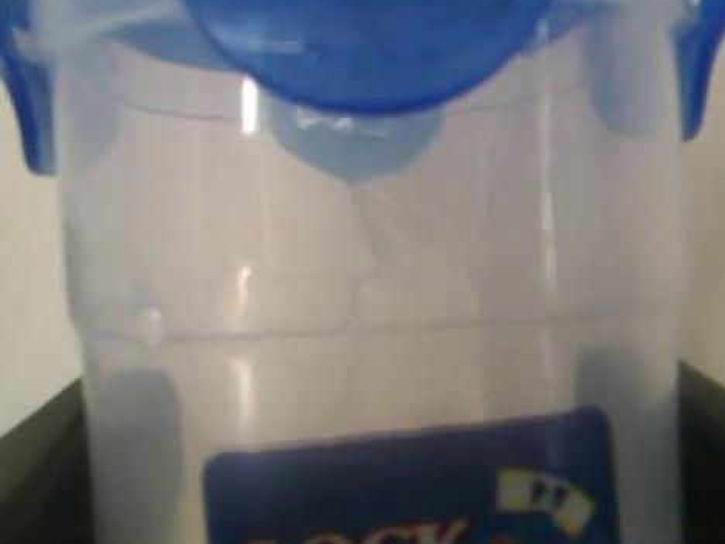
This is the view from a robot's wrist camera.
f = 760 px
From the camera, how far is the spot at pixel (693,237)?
19 cm
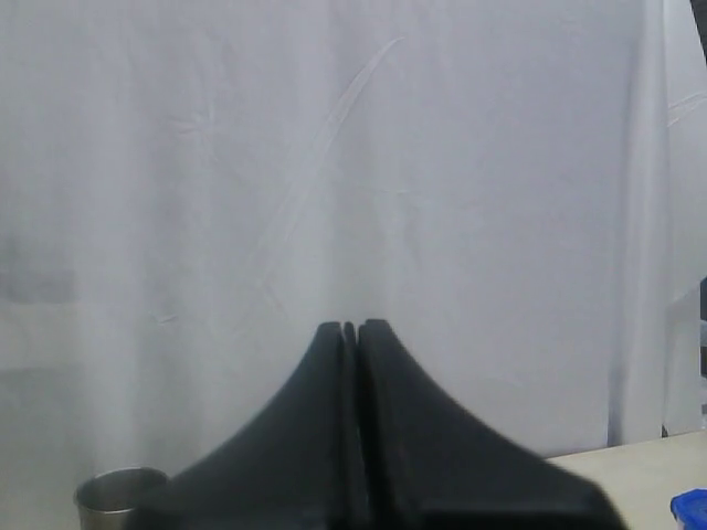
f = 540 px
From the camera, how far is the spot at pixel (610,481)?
86 cm
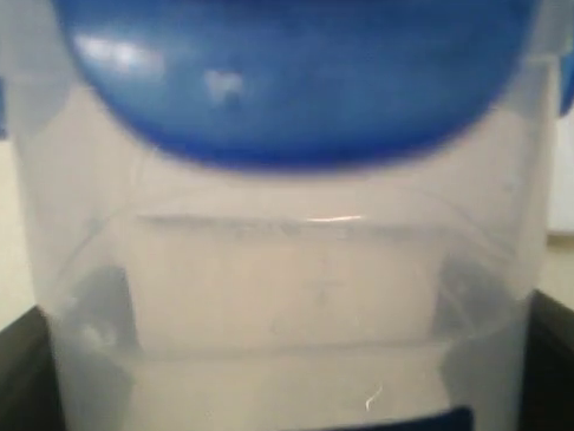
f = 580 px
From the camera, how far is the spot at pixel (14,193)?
31 cm
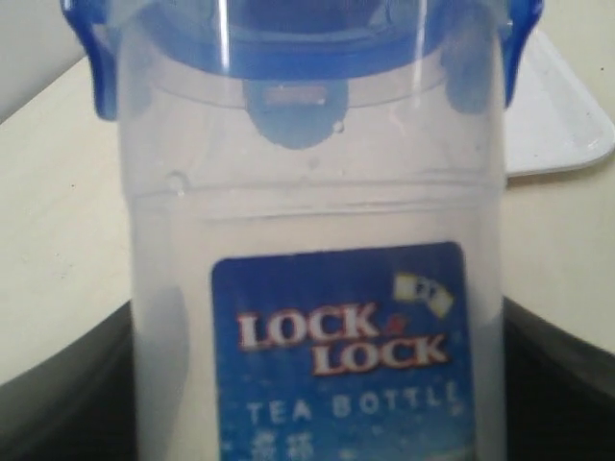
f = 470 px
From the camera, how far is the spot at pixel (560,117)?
28 cm
